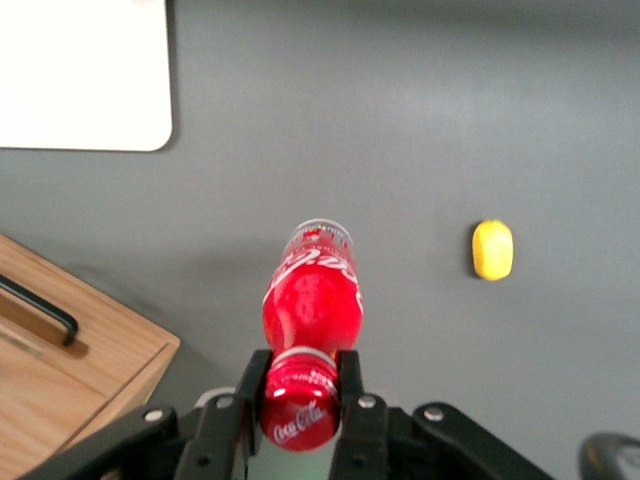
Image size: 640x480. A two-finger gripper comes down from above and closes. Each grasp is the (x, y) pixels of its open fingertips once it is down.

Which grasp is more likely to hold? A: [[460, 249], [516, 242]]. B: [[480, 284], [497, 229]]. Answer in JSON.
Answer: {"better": "A", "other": "finger_hits_object"}

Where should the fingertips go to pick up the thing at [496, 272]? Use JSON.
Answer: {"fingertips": [[459, 253], [517, 249]]}

